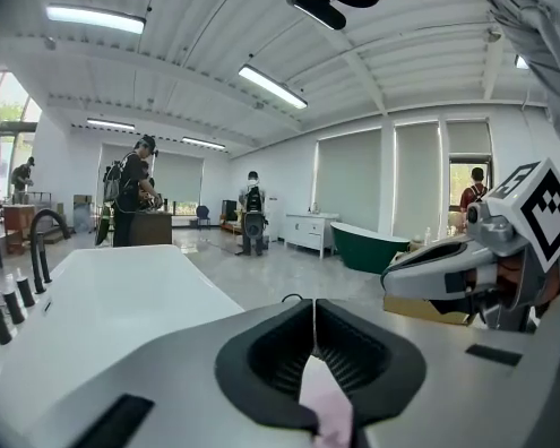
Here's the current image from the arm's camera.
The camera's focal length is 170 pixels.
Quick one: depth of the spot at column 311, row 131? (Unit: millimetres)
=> Somewhere near 3658 mm.
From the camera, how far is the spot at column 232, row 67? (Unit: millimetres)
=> 1941 mm or so.
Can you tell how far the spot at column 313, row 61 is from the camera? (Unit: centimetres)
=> The depth is 170.0 cm.
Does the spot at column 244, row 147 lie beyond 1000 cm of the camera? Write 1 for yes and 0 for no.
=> 0
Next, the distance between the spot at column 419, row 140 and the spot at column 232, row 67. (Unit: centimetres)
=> About 319.8 cm.
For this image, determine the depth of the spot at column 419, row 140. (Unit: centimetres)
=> About 211.1 cm.
